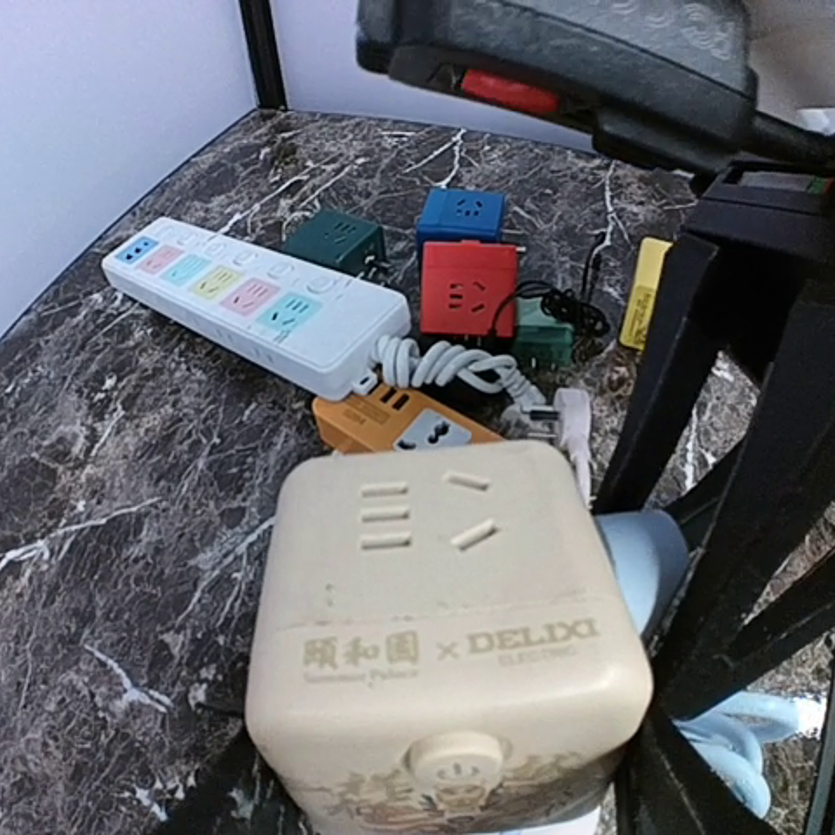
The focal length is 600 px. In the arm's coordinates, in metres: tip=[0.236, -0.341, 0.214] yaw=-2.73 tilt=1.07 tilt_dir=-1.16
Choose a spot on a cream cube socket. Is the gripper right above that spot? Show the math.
Cream cube socket: at (451, 670)
Going straight down, the gripper lands at: (463, 735)
Error right in the image ≈ -0.001 m
Error up in the image ≈ 0.005 m
Image right, in the arm's axes = (cos(yaw), sin(yaw)) = (cos(-2.73), sin(-2.73)) = (-0.916, -0.400)
Image up, in the arm's axes = (-sin(yaw), cos(yaw)) = (0.400, -0.916)
Move = error right × image right + error up × image up = -0.001 × (-0.916, -0.400) + 0.005 × (0.400, -0.916) = (0.003, -0.004) m
Target = tip + move = (0.236, -0.341) + (0.003, -0.004) = (0.239, -0.345) m
Distance to move = √(0.003² + (-0.004)²) = 0.005 m
Lined up (within 0.02 m)? 0.005 < 0.02, so yes
